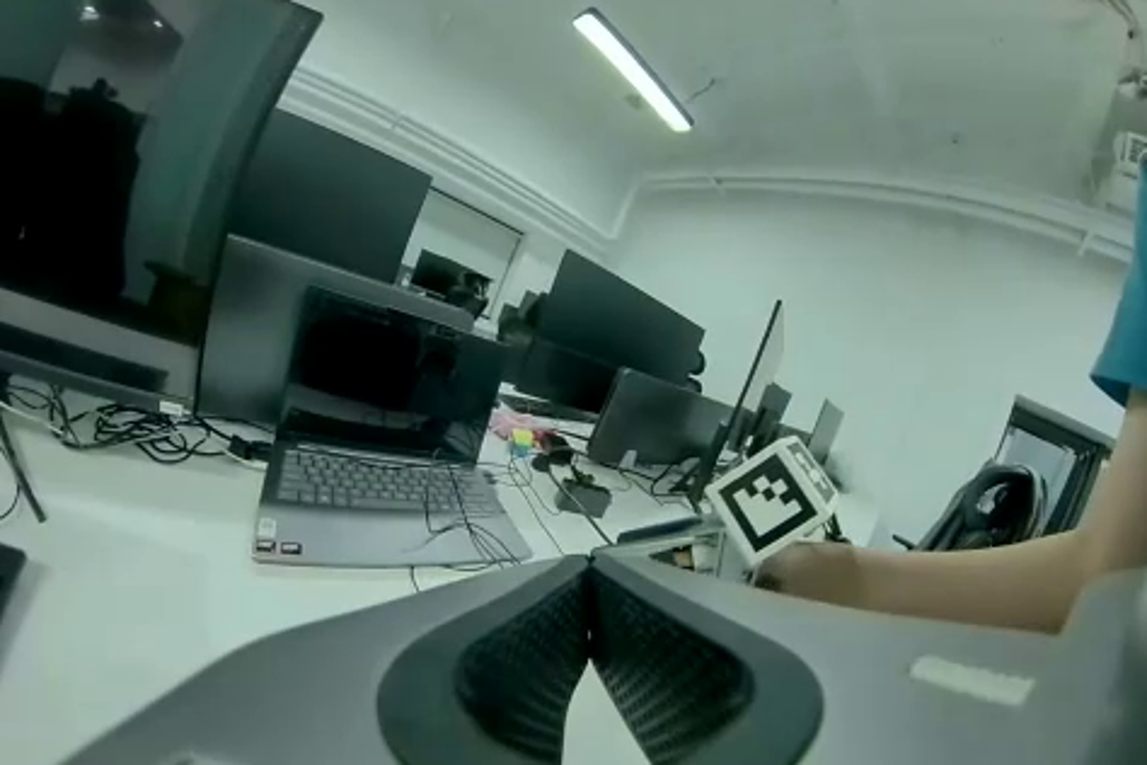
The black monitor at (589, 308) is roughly 216 mm across.
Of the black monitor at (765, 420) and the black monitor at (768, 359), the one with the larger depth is the black monitor at (765, 420).
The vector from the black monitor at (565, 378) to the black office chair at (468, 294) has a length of 1909 mm.
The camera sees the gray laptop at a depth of 487 mm.
